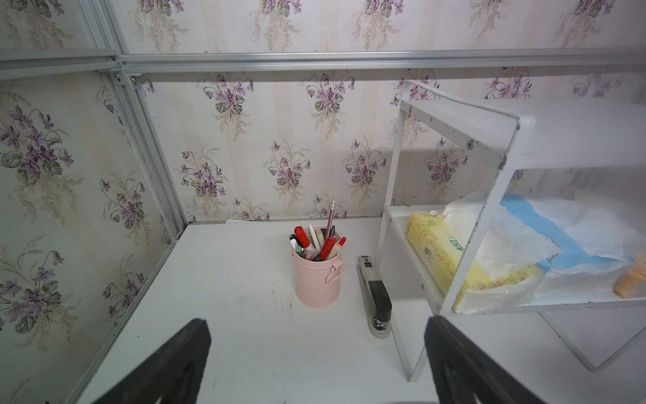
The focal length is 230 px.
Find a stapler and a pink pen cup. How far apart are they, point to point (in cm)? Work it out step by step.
Stapler: at (378, 305), depth: about 37.5 cm
Pink pen cup: at (317, 275), depth: about 39.0 cm
Offset in the image plane: about 10.8 cm
Depth offset = 39.0 - 37.5 = 1.5 cm
Total distance = sqrt(offset in the image plane^2 + depth offset^2) = sqrt(10.8^2 + 1.5^2) = 10.9 cm
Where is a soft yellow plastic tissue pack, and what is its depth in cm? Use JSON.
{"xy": [431, 239], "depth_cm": 28.0}
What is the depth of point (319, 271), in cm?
38.5
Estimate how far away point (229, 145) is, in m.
0.563
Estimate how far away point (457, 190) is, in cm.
69.4
